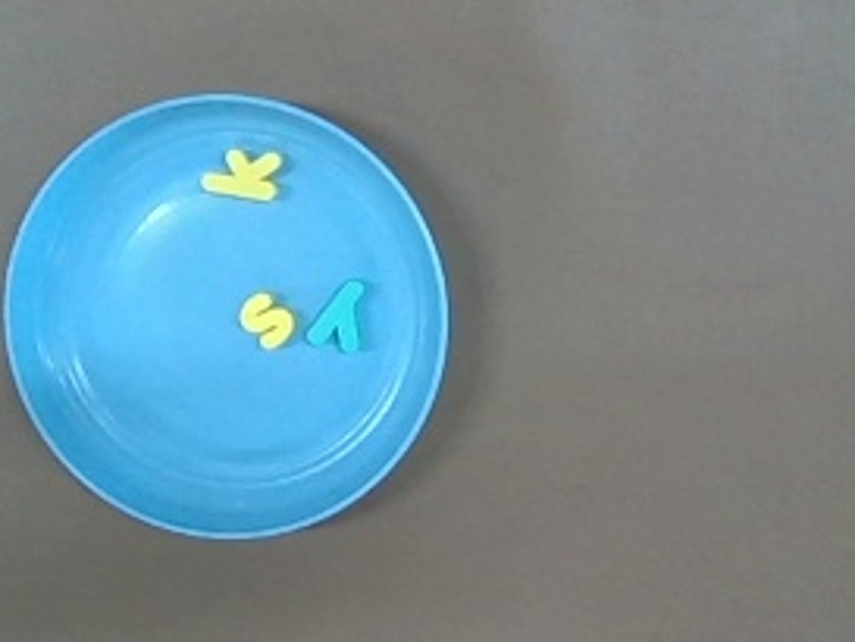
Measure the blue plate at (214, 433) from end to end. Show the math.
Actual size ≈ 19.9 cm
Endpoints: (227, 95), (227, 537)
Size in pixels = 537 - 95 = 442 px
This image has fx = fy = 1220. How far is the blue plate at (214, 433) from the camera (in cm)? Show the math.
Distance = focal length * actual size / size in pixels = 1220 * 19.9 / 442 = 54.9 cm
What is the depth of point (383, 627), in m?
0.57
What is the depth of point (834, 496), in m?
0.56
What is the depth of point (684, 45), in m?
0.54
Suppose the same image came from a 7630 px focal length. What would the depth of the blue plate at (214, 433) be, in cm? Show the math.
Distance = focal length * actual size / size in pixels = 7630 * 19.9 / 442 = 343.5 cm
